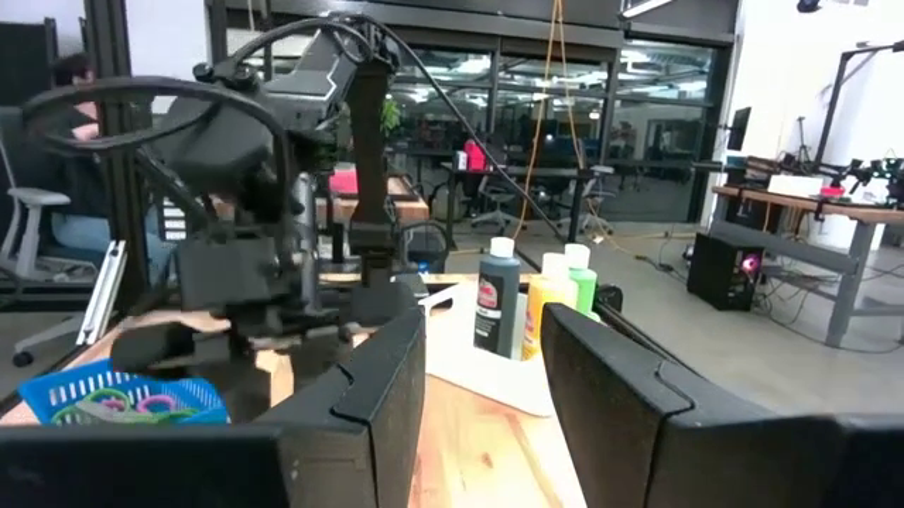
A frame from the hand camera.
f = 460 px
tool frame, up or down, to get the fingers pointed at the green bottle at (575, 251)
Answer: down
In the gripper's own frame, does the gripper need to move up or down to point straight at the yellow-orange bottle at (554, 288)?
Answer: down
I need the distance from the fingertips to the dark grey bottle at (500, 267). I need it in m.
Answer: 0.431 m
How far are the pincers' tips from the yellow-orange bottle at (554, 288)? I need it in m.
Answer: 0.361 m
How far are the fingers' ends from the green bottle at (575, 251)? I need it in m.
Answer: 0.427 m
